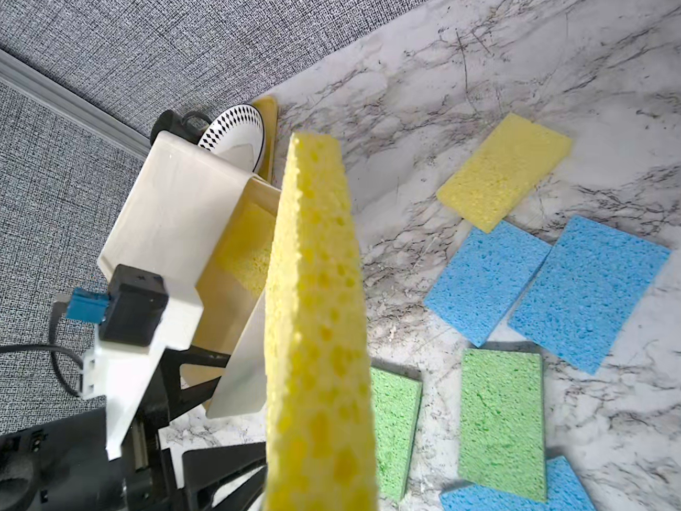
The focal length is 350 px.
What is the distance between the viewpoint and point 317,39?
0.607 metres

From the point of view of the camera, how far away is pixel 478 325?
39.5 centimetres

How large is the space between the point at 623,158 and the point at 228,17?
579 mm

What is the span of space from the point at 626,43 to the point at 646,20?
27mm

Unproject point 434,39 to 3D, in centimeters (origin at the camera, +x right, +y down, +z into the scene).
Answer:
(13.5, -29.7, 54.3)

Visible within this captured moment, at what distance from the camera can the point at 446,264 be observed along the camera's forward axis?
1.455 feet

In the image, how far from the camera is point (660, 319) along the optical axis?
335 mm

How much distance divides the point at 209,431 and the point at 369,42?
25.93 inches

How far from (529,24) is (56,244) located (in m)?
0.901

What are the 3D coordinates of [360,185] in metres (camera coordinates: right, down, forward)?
(0.027, -0.097, 0.536)

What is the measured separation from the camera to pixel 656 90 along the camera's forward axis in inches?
15.28

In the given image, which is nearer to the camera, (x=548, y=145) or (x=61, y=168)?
(x=548, y=145)

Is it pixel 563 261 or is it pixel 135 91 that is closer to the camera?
pixel 563 261

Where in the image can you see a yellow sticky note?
(315, 337)

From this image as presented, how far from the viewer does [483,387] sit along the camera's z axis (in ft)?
1.206

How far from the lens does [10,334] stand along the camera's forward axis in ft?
1.959

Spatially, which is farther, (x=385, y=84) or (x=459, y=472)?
(x=385, y=84)

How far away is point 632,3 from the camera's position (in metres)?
0.423
